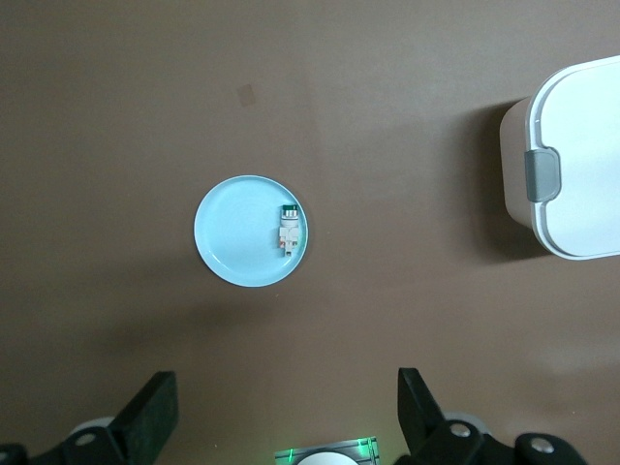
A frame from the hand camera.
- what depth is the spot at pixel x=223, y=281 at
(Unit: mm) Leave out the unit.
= 641
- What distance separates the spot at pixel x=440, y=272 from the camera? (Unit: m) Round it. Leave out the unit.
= 0.64
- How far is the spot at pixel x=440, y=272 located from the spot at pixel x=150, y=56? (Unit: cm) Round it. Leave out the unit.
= 58
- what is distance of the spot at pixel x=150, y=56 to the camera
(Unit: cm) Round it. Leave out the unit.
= 57
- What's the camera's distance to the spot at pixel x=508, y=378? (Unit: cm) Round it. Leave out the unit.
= 68
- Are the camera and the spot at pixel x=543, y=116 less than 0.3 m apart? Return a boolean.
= False
